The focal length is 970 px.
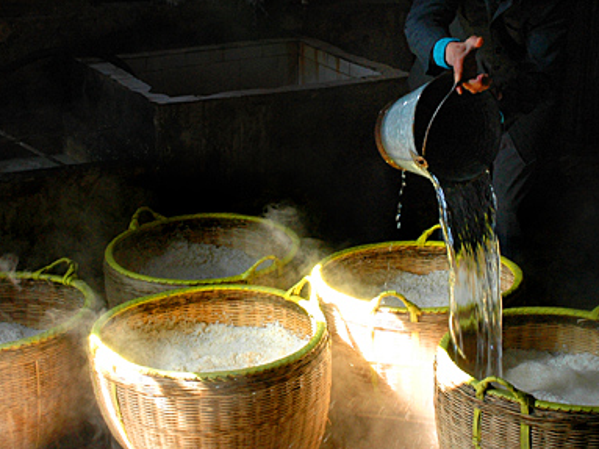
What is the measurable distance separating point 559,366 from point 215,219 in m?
1.97

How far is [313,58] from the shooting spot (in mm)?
6432

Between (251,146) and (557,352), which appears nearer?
(557,352)

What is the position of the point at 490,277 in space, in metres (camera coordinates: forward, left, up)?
(3.99, -0.79, -0.22)

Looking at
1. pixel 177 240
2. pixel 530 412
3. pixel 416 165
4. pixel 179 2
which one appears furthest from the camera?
pixel 179 2

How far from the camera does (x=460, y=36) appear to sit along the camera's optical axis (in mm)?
4755

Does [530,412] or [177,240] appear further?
[177,240]

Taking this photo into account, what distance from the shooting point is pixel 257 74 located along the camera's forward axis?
645cm

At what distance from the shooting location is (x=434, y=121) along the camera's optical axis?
381 centimetres

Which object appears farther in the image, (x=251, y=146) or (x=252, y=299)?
(x=251, y=146)

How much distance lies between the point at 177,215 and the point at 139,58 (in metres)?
1.32

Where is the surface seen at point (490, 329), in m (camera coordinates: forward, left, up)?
(3.89, -0.76, -0.42)

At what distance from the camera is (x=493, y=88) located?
4.08 meters

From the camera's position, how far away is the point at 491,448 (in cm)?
341

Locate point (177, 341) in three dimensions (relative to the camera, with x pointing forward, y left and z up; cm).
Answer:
(407, 51, -49)

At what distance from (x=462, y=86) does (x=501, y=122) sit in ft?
1.12

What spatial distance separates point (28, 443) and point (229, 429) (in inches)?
38.3

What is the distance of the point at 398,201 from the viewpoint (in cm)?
603

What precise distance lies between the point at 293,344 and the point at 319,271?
443 millimetres

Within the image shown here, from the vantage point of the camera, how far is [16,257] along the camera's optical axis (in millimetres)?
4867

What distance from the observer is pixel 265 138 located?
5.28 metres

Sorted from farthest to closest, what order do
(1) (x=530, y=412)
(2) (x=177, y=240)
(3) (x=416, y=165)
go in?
(2) (x=177, y=240) > (3) (x=416, y=165) > (1) (x=530, y=412)

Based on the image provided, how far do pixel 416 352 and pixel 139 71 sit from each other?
295 centimetres
